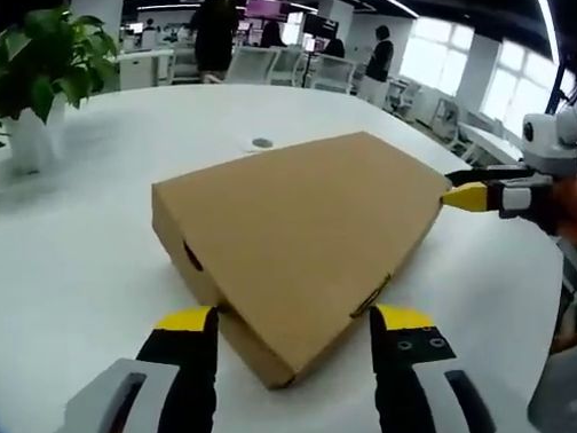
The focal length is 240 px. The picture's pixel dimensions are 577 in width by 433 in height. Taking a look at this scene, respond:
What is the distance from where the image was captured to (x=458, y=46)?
315.6 cm

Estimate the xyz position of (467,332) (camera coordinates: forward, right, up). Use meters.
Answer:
(0.194, 0.199, -0.135)

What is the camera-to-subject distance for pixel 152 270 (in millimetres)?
204

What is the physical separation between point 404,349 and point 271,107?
0.690m

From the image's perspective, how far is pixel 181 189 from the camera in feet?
0.491

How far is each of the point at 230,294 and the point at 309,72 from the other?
3.253 meters

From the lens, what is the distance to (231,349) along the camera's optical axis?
166 millimetres

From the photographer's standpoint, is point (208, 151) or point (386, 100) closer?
point (208, 151)

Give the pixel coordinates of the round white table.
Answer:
(70, 274)

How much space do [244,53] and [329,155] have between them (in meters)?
1.895

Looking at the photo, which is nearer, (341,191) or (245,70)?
(341,191)

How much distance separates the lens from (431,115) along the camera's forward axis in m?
4.066

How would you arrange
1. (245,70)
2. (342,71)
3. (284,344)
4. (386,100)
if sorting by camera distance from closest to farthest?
1. (284,344)
2. (245,70)
3. (342,71)
4. (386,100)

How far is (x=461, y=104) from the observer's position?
3.540 meters

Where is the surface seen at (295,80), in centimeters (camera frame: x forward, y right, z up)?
(252.9, 7.8, 158.9)

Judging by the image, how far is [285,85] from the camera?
2.344m

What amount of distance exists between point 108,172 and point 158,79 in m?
3.074

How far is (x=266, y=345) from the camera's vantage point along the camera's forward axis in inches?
3.62
